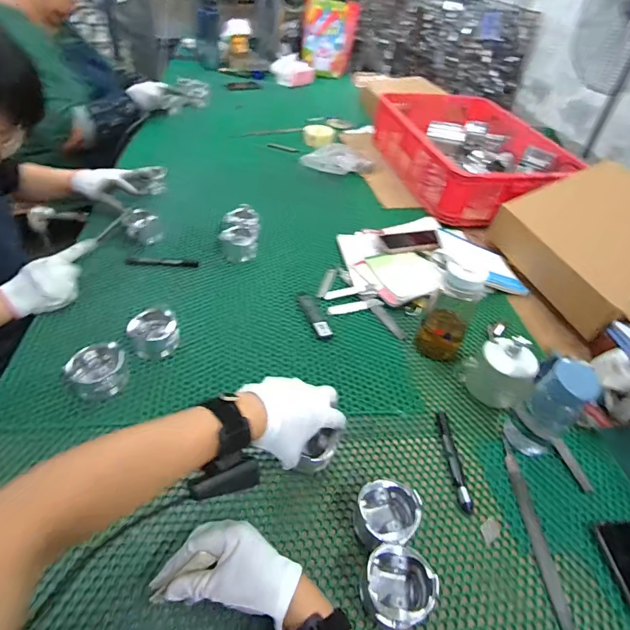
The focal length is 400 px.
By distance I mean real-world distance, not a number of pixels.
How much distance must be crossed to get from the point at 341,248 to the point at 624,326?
1.799 feet

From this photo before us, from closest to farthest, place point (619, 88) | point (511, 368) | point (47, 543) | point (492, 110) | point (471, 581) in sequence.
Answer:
point (47, 543) < point (471, 581) < point (511, 368) < point (492, 110) < point (619, 88)

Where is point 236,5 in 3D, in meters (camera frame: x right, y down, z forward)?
(-0.363, -1.430, 1.843)

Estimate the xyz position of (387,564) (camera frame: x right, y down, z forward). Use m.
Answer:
(0.082, 0.279, 0.446)

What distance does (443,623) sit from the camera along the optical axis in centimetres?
43.7

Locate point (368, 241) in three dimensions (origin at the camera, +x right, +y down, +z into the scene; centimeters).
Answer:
(12.1, -16.7, 90.5)

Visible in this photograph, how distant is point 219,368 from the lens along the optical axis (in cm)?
64.6

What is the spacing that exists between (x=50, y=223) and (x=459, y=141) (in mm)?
1485

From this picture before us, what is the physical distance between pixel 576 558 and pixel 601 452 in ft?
0.595

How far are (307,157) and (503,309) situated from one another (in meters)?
0.740

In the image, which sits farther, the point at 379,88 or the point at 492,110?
the point at 379,88

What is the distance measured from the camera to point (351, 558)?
18.51 inches

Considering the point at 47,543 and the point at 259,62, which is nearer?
the point at 47,543

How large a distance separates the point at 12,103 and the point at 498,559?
0.928 meters

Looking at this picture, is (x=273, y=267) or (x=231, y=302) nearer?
(x=231, y=302)

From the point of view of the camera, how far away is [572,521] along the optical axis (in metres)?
0.522

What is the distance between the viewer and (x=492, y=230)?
962 mm

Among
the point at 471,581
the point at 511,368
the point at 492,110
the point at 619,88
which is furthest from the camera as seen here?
the point at 619,88

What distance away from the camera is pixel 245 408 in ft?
1.323

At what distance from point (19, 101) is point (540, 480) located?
0.949m

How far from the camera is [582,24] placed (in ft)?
6.393

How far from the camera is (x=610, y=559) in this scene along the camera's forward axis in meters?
0.484

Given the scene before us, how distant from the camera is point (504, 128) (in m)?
1.270
